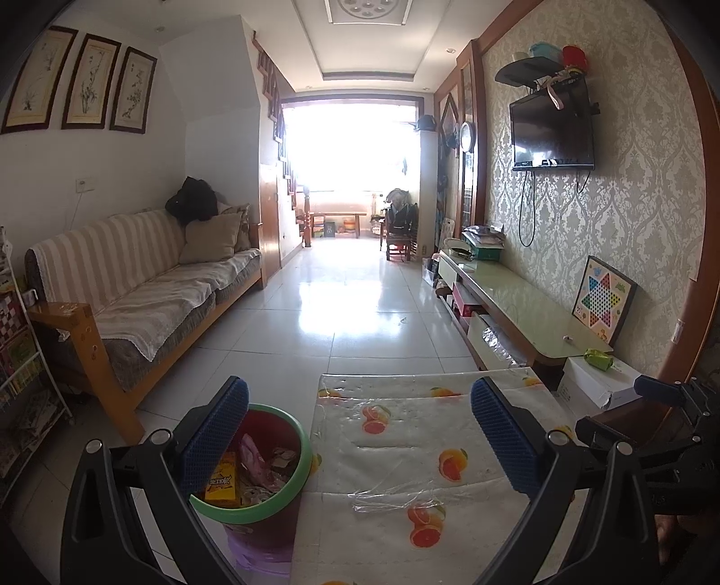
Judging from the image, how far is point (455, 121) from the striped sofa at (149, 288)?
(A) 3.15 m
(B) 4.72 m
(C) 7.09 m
(A) 3.15 m
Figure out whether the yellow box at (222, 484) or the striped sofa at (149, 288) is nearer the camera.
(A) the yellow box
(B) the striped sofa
(A) the yellow box
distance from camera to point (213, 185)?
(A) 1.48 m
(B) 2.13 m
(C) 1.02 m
(B) 2.13 m
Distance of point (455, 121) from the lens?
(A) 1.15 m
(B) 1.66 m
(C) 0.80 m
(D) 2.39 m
(D) 2.39 m
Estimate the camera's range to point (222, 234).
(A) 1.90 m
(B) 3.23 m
(A) 1.90 m
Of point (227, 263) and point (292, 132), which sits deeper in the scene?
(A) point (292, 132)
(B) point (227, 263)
(A) point (292, 132)
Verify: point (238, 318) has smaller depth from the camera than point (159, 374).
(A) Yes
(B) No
(B) No
